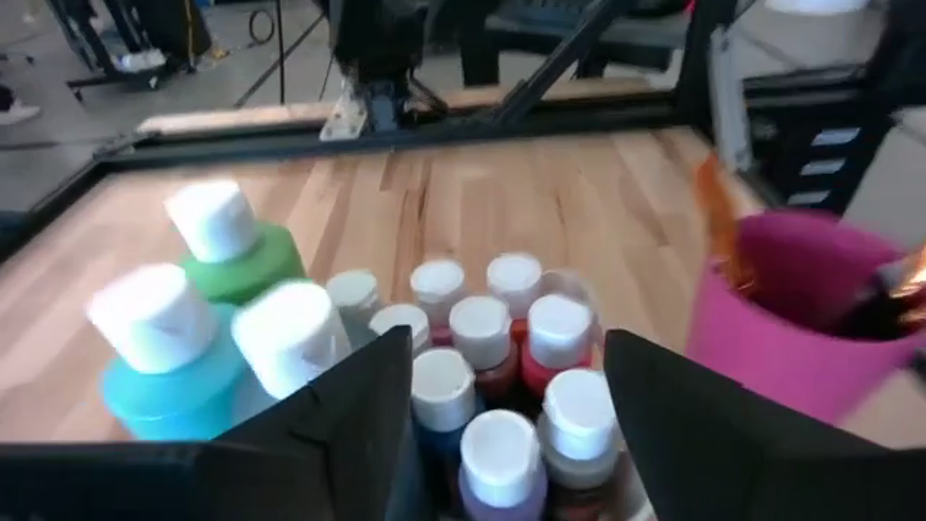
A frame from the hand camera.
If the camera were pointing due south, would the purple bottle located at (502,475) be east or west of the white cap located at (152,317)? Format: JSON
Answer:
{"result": "west"}
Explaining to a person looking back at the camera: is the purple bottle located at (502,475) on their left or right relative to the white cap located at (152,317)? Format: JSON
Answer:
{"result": "left"}
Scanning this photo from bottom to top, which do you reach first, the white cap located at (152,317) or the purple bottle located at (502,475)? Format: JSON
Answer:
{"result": "the purple bottle"}
